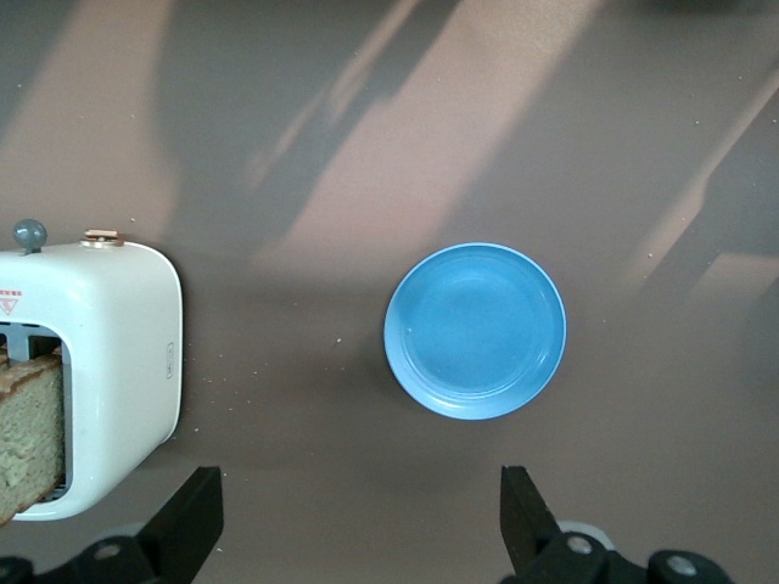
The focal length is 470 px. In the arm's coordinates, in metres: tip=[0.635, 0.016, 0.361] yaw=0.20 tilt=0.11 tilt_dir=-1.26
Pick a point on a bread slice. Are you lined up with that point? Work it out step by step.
Bread slice: pixel (31, 383)
Going straight down, the gripper lands at: (380, 289)
Error right in the image ≈ -0.258 m
Error up in the image ≈ -0.033 m
Image right, in the arm's axes = (cos(yaw), sin(yaw)) = (cos(0.20), sin(0.20)) = (0.980, 0.199)
Image up, in the arm's axes = (-sin(yaw), cos(yaw)) = (-0.199, 0.980)
Move = error right × image right + error up × image up = -0.258 × (0.980, 0.199) + (-0.033) × (-0.199, 0.980) = (-0.246, -0.084) m
New position = tip + move = (0.635, 0.016) + (-0.246, -0.084) = (0.389, -0.068) m
Length of the move = √((-0.246)² + (-0.084)²) = 0.260 m
Lined up (within 0.02 m)? 0.260 ≥ 0.02, so no
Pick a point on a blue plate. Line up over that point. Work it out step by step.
Blue plate: pixel (475, 325)
Going straight down, the gripper lands at: (380, 289)
Error right in the image ≈ 0.106 m
Error up in the image ≈ -0.043 m
Image right, in the arm's axes = (cos(yaw), sin(yaw)) = (cos(0.20), sin(0.20)) = (0.980, 0.199)
Image up, in the arm's axes = (-sin(yaw), cos(yaw)) = (-0.199, 0.980)
Move = error right × image right + error up × image up = 0.106 × (0.980, 0.199) + (-0.043) × (-0.199, 0.980) = (0.112, -0.021) m
New position = tip + move = (0.635, 0.016) + (0.112, -0.021) = (0.747, -0.005) m
Length of the move = √(0.112² + (-0.021)²) = 0.114 m
Lined up before the move (within 0.02 m)? 0.114 ≥ 0.02, so no
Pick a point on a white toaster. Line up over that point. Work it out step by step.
White toaster: pixel (101, 297)
Going straight down, the gripper lands at: (380, 289)
Error right in the image ≈ -0.221 m
Error up in the image ≈ 0.024 m
Image right, in the arm's axes = (cos(yaw), sin(yaw)) = (cos(0.20), sin(0.20)) = (0.980, 0.199)
Image up, in the arm's axes = (-sin(yaw), cos(yaw)) = (-0.199, 0.980)
Move = error right × image right + error up × image up = -0.221 × (0.980, 0.199) + 0.024 × (-0.199, 0.980) = (-0.221, -0.020) m
New position = tip + move = (0.635, 0.016) + (-0.221, -0.020) = (0.414, -0.004) m
Length of the move = √((-0.221)² + (-0.020)²) = 0.222 m
Lined up before the move (within 0.02 m)? 0.222 ≥ 0.02, so no
